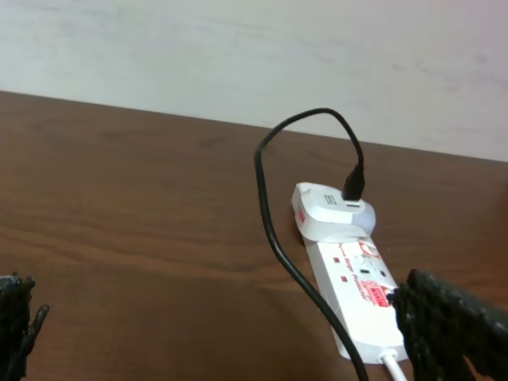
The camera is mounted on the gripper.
Q1. right or left: to end up in the horizontal centre of the frame, which way does the socket at (358, 284) move?
A1. left

Q2. Which sideways move, left or right, lines the gripper up with the white adapter at (330, 211)?
A2. right

Q3. From the white adapter at (330, 211), which vertical direction in the image leads to the socket at (358, 284)? Say up or down.
A3. down

